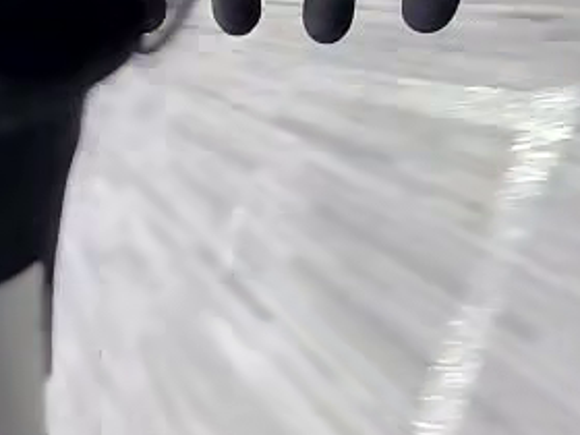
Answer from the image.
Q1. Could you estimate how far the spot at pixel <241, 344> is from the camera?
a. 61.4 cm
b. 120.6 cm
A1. b

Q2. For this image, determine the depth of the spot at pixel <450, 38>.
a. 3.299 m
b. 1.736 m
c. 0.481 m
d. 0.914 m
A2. d

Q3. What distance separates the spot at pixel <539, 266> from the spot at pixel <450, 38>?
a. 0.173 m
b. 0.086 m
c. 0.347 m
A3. c

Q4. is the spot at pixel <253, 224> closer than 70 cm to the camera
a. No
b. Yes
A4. a

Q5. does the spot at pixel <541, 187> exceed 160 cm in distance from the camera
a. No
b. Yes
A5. a

